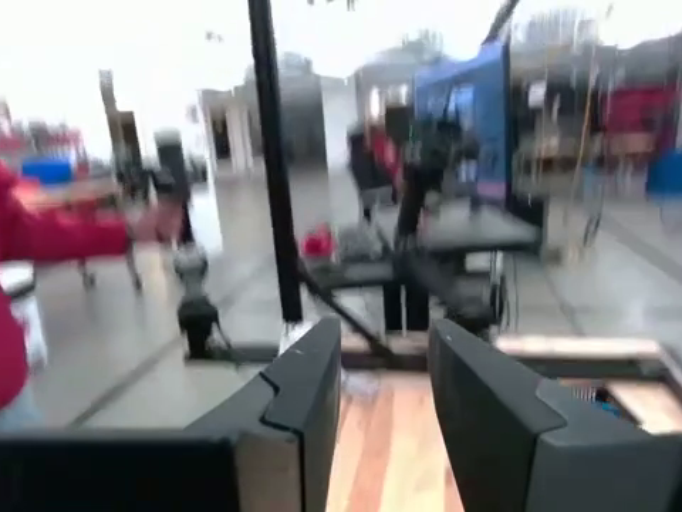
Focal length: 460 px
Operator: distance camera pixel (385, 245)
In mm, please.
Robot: 1554
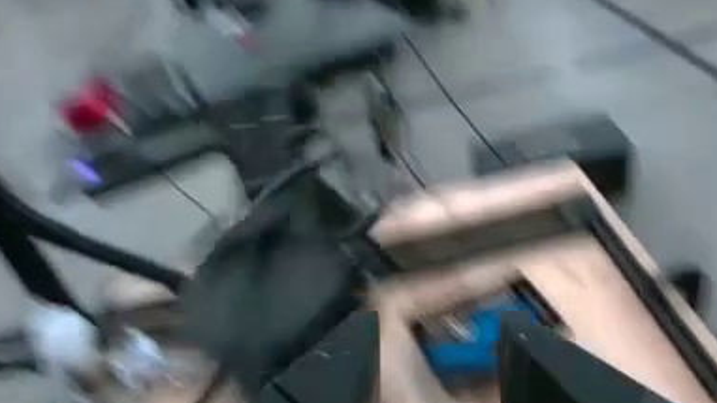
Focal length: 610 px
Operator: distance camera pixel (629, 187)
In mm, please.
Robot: 2323
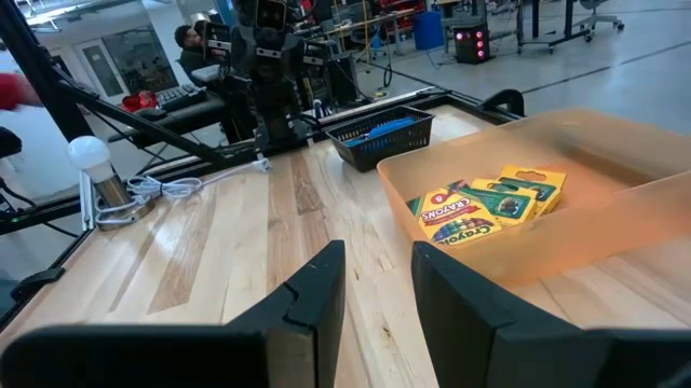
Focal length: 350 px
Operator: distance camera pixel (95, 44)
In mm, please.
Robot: 4804
